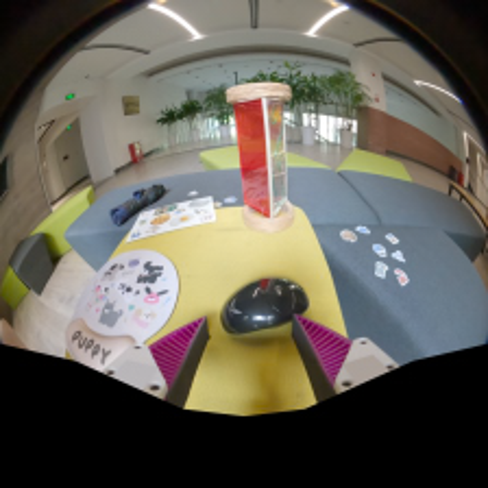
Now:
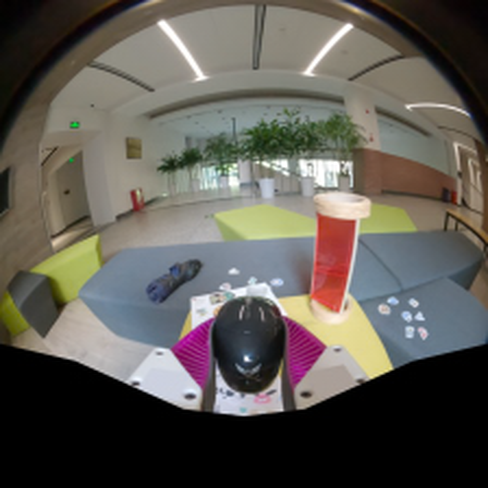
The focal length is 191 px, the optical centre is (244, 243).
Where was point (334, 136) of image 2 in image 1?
[337, 90]
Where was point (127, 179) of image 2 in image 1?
[125, 135]
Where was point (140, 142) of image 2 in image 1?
[138, 99]
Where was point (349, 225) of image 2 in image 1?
[257, 106]
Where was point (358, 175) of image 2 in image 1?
[362, 131]
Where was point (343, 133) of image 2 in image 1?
[346, 89]
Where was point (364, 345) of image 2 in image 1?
[299, 262]
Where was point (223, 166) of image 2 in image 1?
[223, 116]
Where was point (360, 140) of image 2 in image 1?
[365, 98]
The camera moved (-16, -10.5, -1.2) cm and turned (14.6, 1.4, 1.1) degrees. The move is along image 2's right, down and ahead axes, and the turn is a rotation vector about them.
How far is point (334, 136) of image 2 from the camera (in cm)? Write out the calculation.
Same point in image 1: (337, 90)
Lens distortion: too large to triangulate
Depth ≈ 334.1 cm
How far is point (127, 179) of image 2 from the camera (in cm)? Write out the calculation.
Same point in image 1: (125, 135)
Lens distortion: too large to triangulate
Depth ≈ 433.7 cm
